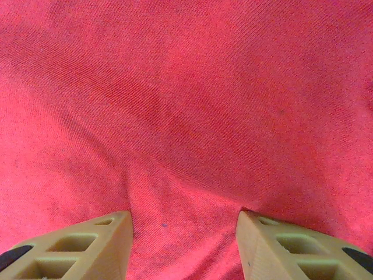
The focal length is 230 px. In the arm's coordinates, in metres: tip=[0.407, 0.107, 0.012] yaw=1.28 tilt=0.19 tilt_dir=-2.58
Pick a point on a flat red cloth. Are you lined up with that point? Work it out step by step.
Flat red cloth: at (192, 105)
Spot straight below the gripper: (186, 221)
Offset right in the picture ~ 0.003 m
Offset up in the picture ~ 0.049 m
Picture right, in the arm's axes = (cos(yaw), sin(yaw)) = (cos(1.28), sin(1.28)) = (0.287, 0.958)
Picture up, in the arm's axes = (-sin(yaw), cos(yaw)) = (-0.958, 0.287)
Move = offset right * picture right + offset up * picture up = 0.003 * (0.287, 0.958) + 0.049 * (-0.958, 0.287) = (-0.046, 0.017) m
New position = tip + move = (0.407, 0.107) + (-0.046, 0.017) = (0.361, 0.124) m
Distance to move = sqrt((-0.046)**2 + 0.017**2) = 0.049 m
Lined up (within 0.02 m)? 0.049 >= 0.02, so no
